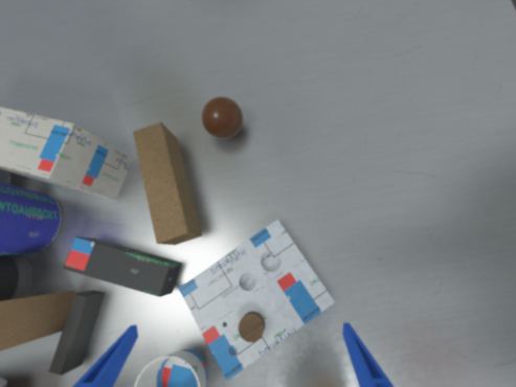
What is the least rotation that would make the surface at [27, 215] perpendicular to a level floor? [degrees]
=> Roughly 0 degrees
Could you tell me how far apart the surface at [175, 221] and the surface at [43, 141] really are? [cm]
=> Roughly 12 cm
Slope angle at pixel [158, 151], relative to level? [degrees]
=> Roughly 0 degrees
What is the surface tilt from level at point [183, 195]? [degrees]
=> Roughly 89 degrees
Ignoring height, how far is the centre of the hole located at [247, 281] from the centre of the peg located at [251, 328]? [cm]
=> Roughly 4 cm
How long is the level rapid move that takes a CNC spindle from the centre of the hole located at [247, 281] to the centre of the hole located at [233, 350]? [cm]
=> Roughly 6 cm
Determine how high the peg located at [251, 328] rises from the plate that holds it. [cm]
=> Roughly 1 cm
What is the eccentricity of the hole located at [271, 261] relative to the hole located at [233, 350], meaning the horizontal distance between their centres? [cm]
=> Roughly 8 cm
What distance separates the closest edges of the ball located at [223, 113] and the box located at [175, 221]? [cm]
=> Roughly 4 cm
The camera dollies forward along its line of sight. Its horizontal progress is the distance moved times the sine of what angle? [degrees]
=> Roughly 15 degrees
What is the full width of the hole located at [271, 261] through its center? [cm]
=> Roughly 2 cm
